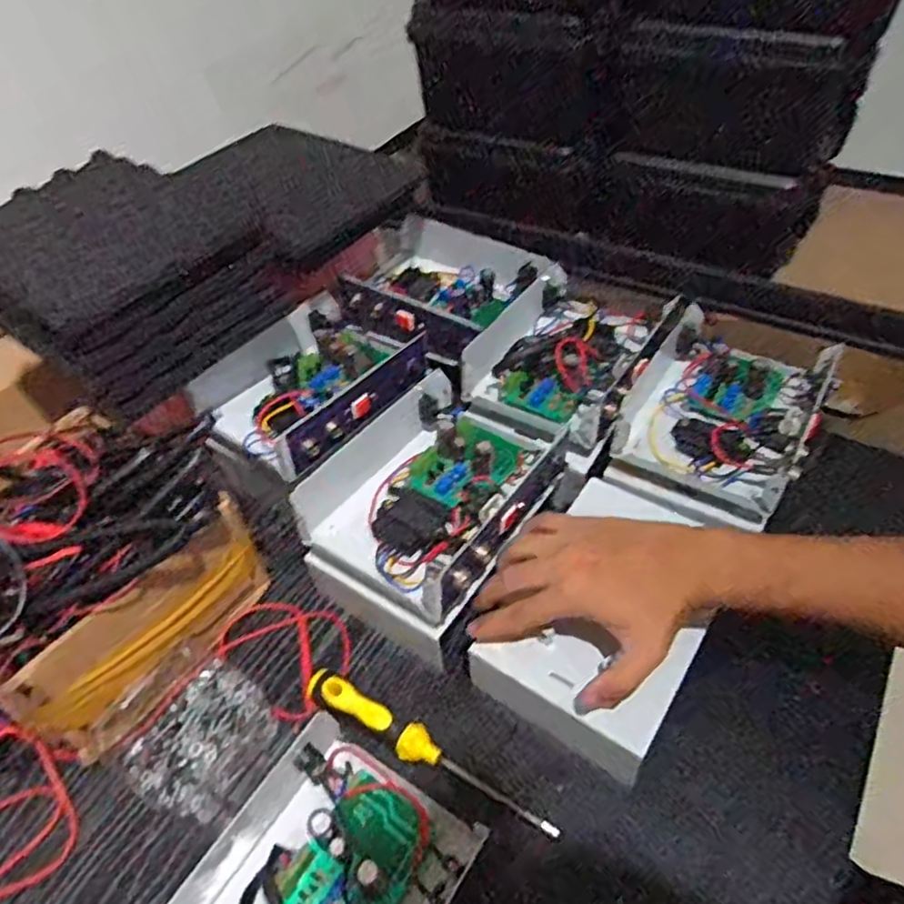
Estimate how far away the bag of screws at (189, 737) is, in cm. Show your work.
Edge pixels: (147, 805), (263, 693)
Actual span across the view ≈ 12.4 cm
Span in the image = √((263 − 147)² + (805 − 693)²) = 161 px
Focal length ≈ 670 px
Depth = focal length × actual span ÷ span in the image = 670 × 12.4 ÷ 161 = 51.6 cm
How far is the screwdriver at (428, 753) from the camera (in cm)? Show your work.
Edge pixels: (311, 676), (557, 839)
Actual span across the view ≈ 22.1 cm
Span in the image = √((557 − 311)² + (839 − 676)²) = 295 px
Depth = focal length × actual span ÷ span in the image = 670 × 22.1 ÷ 295 = 50.2 cm
